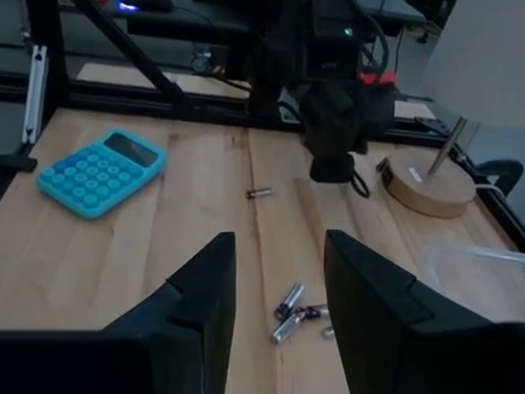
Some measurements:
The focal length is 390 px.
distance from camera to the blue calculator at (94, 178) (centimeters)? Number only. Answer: 51.9
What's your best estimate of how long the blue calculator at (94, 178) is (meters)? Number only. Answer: 0.156
